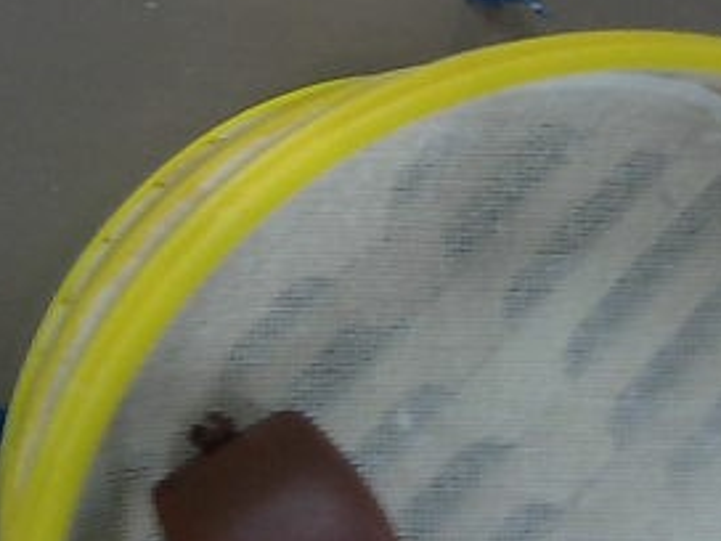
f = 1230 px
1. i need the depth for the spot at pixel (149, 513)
About 227 mm
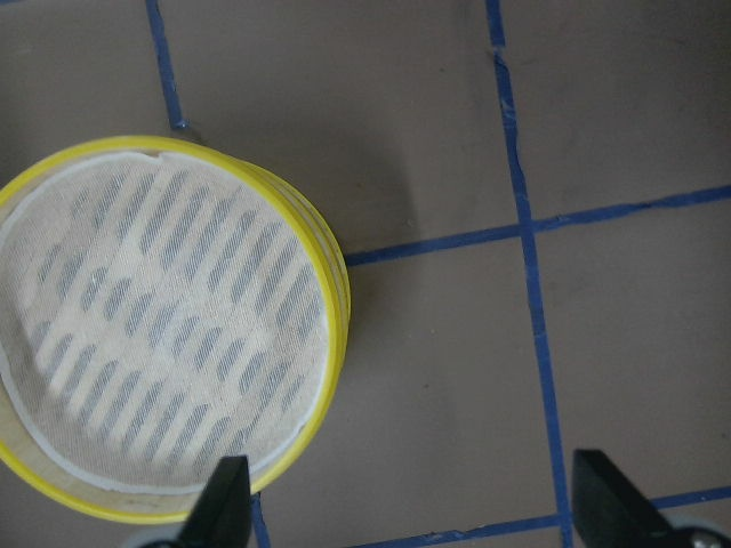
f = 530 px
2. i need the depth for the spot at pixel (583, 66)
About 386 mm
